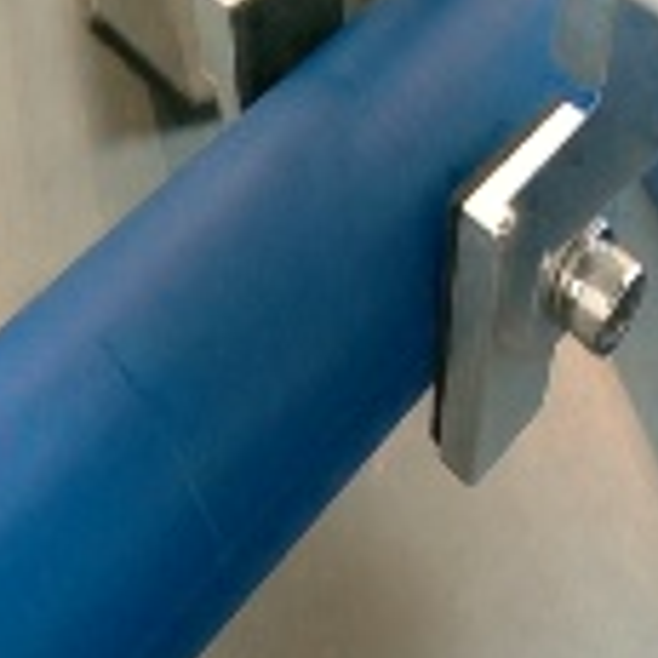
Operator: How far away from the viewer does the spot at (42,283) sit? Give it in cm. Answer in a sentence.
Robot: From where the picture was taken, the spot at (42,283) is about 27 centimetres away.
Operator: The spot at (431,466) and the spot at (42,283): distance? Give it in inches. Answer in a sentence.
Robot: The actual distance between the spot at (431,466) and the spot at (42,283) is close to 5 inches.
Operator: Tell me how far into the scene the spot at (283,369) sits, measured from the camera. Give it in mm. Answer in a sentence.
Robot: The distance between the lens and the spot at (283,369) is 106 millimetres.
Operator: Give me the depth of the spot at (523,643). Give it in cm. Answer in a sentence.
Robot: From the lens, the spot at (523,643) is about 20 centimetres away.
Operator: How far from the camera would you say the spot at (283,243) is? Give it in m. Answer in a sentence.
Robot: Seen from the camera, the spot at (283,243) lies at a depth of 0.11 metres.
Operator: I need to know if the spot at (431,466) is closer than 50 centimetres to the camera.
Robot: yes
